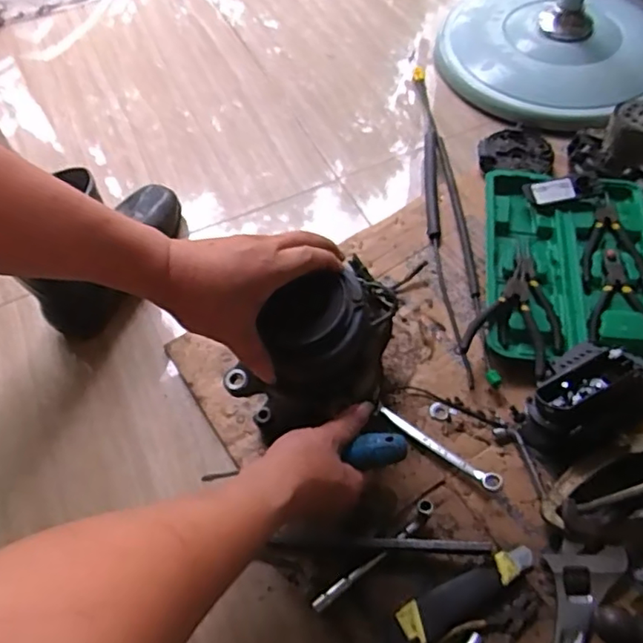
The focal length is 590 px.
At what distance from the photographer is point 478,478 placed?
590 mm

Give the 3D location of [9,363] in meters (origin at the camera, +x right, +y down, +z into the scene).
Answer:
(-0.389, 0.052, 0.737)

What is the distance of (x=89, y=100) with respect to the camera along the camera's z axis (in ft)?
3.323

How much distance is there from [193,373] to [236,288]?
0.290 meters

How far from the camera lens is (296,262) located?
454 millimetres

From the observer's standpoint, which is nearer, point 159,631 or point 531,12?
point 159,631

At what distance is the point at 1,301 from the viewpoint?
0.779m

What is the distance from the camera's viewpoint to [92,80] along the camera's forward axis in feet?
3.388

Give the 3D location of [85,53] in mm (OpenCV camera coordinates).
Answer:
(-426, -483, 1085)

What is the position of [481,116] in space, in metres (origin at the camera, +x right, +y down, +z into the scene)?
(0.261, -0.334, 0.957)

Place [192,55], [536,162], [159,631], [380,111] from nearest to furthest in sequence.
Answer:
1. [159,631]
2. [536,162]
3. [380,111]
4. [192,55]

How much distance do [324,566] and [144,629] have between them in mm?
328

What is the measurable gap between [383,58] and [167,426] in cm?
76.3

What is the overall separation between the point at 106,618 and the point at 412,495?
40.1 cm

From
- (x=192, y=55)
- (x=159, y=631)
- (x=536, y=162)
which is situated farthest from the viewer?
(x=192, y=55)

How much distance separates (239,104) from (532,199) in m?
0.498

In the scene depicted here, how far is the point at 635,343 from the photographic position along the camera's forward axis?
26.48 inches

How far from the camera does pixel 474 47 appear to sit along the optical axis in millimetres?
1040

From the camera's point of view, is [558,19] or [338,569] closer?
[338,569]

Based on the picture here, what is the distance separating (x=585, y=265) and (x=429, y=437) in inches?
12.58

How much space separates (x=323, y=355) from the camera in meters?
0.476

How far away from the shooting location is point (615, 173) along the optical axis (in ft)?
2.726

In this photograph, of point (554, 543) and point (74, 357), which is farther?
point (74, 357)
